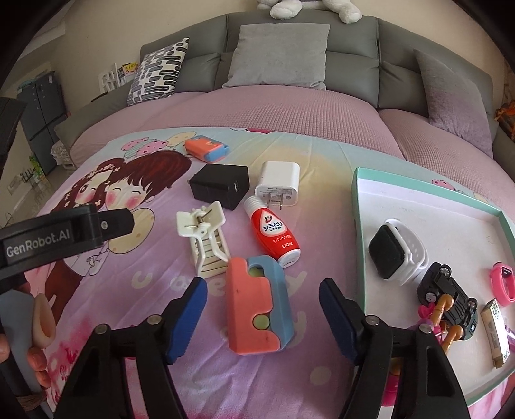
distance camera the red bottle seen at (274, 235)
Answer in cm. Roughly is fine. 15cm
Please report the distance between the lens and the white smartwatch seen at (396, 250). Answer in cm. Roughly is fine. 12cm
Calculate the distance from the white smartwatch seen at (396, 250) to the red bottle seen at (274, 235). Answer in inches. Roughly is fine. 4in
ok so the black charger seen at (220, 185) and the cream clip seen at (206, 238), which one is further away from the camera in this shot the black charger
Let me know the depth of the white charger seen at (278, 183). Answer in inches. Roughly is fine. 7in
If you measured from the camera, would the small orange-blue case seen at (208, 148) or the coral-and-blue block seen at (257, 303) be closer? the coral-and-blue block
